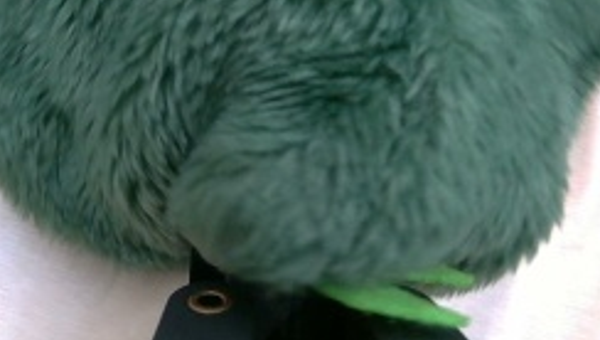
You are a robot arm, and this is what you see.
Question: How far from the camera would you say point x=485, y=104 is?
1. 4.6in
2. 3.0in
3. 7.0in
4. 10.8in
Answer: 2.

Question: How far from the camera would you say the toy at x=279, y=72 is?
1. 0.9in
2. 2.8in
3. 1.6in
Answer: 2.

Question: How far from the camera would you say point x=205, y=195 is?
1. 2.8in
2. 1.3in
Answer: 1.

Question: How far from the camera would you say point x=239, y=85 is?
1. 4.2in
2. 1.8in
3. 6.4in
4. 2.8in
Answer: 4.

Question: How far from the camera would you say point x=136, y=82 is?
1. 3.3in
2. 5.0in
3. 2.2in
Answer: 1.

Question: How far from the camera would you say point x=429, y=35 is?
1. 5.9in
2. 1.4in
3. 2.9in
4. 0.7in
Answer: 3.

